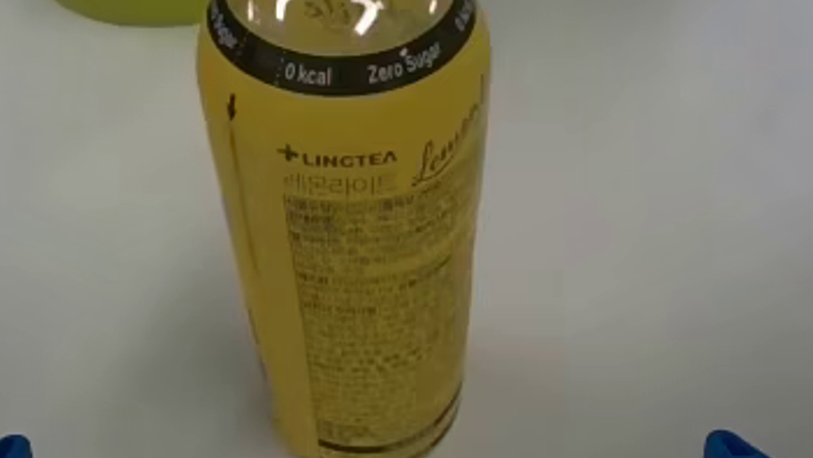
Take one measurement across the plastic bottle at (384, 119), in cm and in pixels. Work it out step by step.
Physical span ≈ 5.8 cm
Edge pixels: (207, 119), (486, 119)
Apparent span = 486 − 207 = 279 px
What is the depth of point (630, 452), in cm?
29.3
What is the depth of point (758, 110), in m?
0.397
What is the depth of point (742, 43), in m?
0.428
